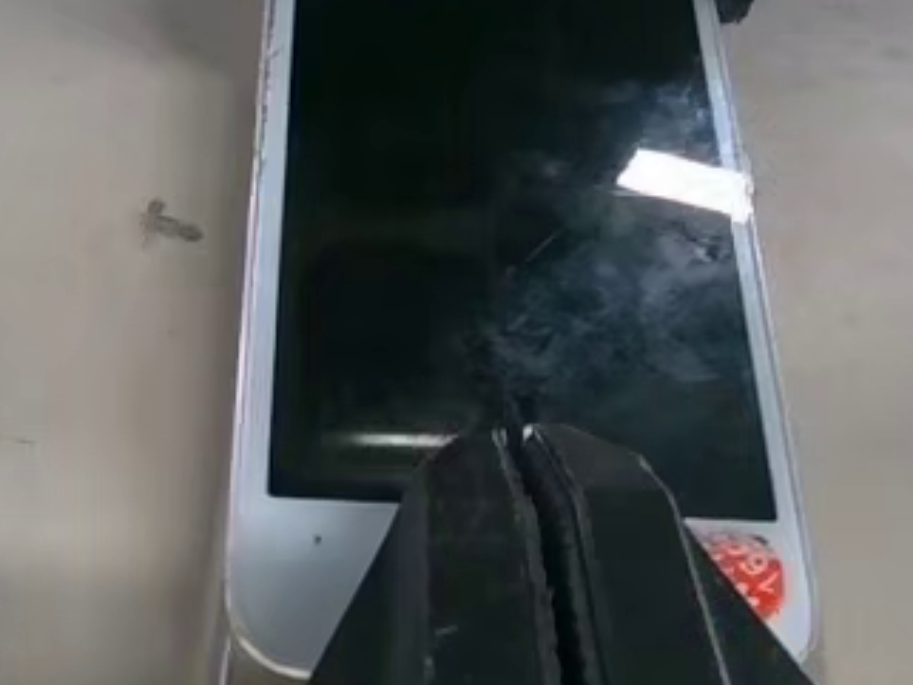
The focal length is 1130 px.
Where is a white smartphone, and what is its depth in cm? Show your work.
Position in the image: (504, 208)
Opposite edges: (252, 233), (752, 219)
Size in the image = sqrt((752 - 252)^2 + (233 - 219)^2) = 500 px
Real size ≈ 5.7 cm
Distance = focal length * real size / size in the image = 1130 * 5.7 / 500 = 12.9 cm
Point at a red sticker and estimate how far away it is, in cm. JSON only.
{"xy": [763, 564], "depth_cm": 10.9}
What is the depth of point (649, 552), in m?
0.07
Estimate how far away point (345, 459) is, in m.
0.11
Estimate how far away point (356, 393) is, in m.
0.11
